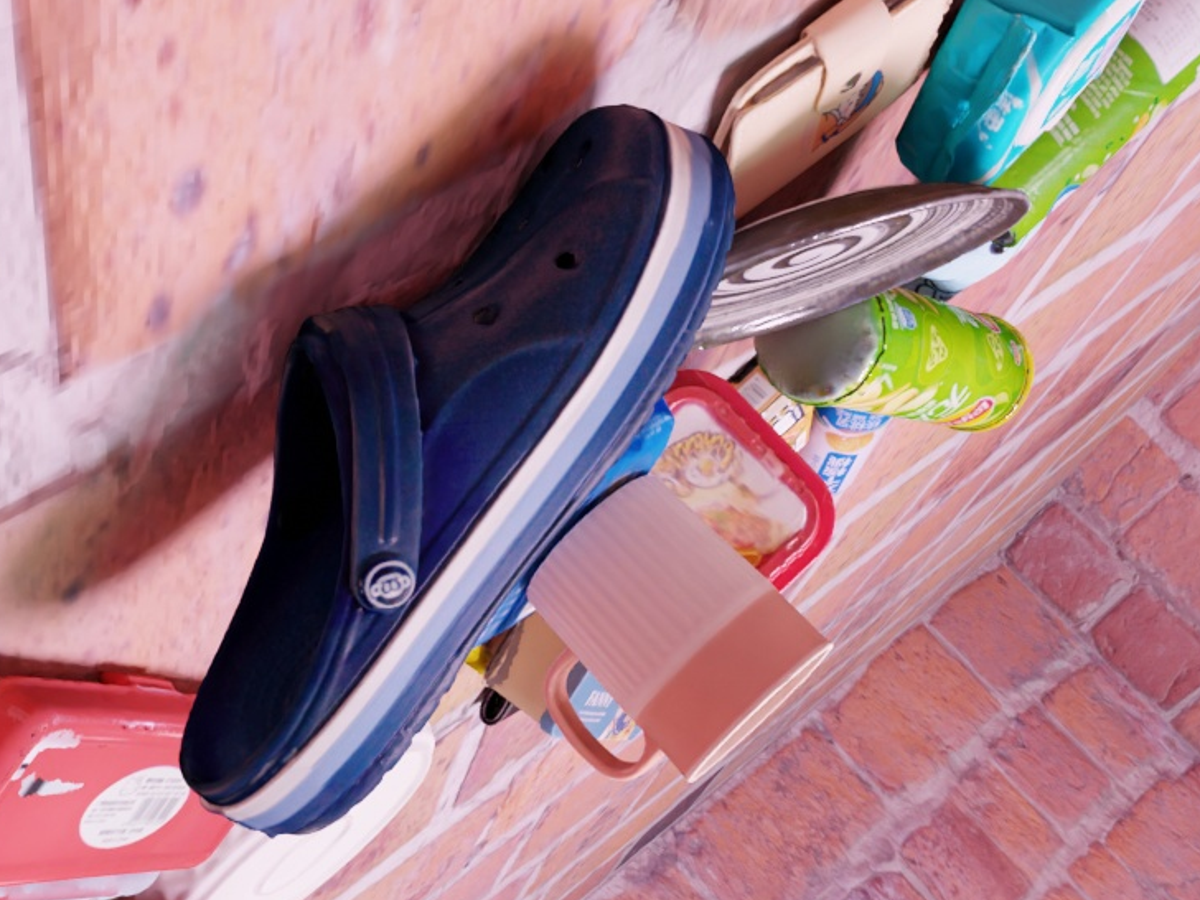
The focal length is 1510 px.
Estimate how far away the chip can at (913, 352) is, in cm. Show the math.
Edge pixels: (756, 339), (1033, 383)
Real size across the line of sight ≈ 15.1 cm
Size in the image = √((1033 - 756)² + (383 - 339)²) = 280 px
Distance from the camera = focal length · real size / size in the image = 1510 · 15.1 / 280 = 81.4 cm
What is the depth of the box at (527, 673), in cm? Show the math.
Edge pixels: (507, 631), (612, 745)
Real size across the line of sight ≈ 9.4 cm
Size in the image = √((612 - 507)² + (745 - 631)²) = 155 px
Distance from the camera = focal length · real size / size in the image = 1510 · 9.4 / 155 = 91.6 cm
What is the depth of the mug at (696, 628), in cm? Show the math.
Edge pixels: (573, 528), (764, 719)
Real size across the line of sight ≈ 11.6 cm
Size in the image = √((764 - 573)² + (719 - 528)²) = 270 px
Distance from the camera = focal length · real size / size in the image = 1510 · 11.6 / 270 = 64.9 cm
